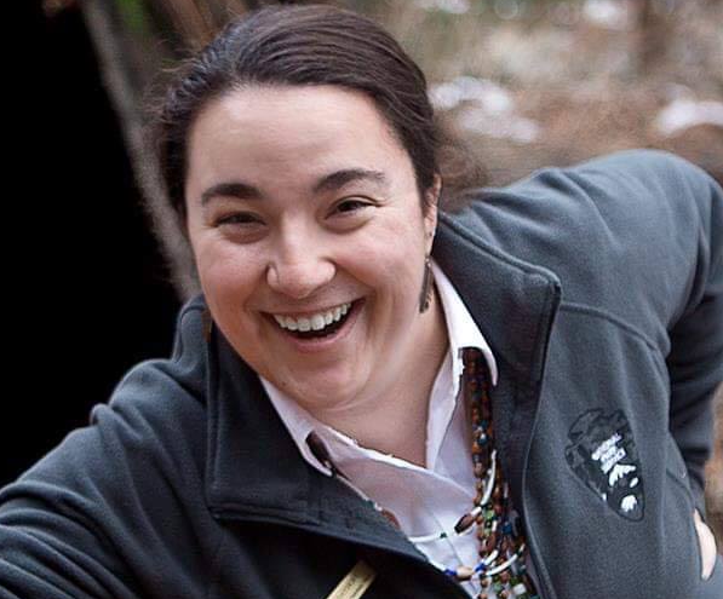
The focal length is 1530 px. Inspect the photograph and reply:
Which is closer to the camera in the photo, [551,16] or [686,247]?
[686,247]

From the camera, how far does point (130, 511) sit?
1.74 metres

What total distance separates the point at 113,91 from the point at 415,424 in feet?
10.1

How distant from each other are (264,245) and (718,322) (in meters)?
1.01

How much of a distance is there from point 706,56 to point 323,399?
1491 cm

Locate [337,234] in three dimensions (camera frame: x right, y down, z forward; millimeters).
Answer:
(-27, -75, 1769)

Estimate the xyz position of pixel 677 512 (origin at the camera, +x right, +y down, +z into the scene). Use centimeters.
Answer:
(41, 28, 198)

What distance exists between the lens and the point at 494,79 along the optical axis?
12239mm

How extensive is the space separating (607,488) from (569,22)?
570 inches

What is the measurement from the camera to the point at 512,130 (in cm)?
1128

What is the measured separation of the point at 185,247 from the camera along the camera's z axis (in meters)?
3.14

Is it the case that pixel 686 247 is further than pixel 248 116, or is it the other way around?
pixel 686 247

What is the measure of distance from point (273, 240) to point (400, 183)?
0.19m

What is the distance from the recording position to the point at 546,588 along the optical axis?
1.80m

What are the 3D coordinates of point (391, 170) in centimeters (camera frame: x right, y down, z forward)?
(4, -15, 182)

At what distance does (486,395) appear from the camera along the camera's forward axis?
193 centimetres

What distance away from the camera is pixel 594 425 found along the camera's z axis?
1.91 m

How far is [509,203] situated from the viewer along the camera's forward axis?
2.17m

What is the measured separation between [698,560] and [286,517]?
59 centimetres

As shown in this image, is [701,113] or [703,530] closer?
[703,530]

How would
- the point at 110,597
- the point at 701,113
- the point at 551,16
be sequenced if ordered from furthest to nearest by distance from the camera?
the point at 551,16 > the point at 701,113 > the point at 110,597

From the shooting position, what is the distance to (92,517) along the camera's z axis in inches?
67.6

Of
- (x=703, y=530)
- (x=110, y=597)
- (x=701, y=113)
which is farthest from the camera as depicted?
(x=701, y=113)
